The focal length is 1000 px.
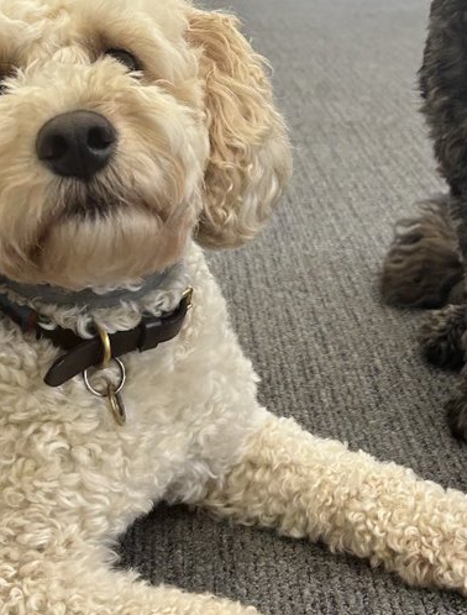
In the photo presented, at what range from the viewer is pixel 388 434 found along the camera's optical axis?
1374 millimetres

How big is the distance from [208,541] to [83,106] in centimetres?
54

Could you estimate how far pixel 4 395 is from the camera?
0.99 metres

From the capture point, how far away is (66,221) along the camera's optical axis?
0.86 meters

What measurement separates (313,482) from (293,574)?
10cm

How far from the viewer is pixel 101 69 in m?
0.89

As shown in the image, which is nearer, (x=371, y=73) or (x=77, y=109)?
(x=77, y=109)

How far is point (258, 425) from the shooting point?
3.91ft

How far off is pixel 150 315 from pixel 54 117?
0.85 feet

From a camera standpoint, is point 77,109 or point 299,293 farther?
point 299,293

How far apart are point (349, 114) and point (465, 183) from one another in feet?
5.48

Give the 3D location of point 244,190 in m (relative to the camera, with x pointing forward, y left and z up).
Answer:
(1.02, -0.01, 0.12)

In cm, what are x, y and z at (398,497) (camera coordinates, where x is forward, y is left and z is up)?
(110, -18, -20)

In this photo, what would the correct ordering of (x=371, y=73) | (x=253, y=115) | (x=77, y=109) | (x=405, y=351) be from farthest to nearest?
(x=371, y=73) > (x=405, y=351) > (x=253, y=115) > (x=77, y=109)

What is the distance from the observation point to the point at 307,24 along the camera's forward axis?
4.46 m

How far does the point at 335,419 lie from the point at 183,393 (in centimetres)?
40

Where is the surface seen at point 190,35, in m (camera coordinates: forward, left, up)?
(1.02, 0.05, 0.28)

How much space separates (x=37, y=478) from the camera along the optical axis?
0.98 metres

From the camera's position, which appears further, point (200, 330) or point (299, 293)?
point (299, 293)

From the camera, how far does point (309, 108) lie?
294cm

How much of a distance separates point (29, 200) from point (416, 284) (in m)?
0.99

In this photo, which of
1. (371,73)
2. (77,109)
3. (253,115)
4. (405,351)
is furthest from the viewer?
(371,73)

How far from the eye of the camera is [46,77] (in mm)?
889
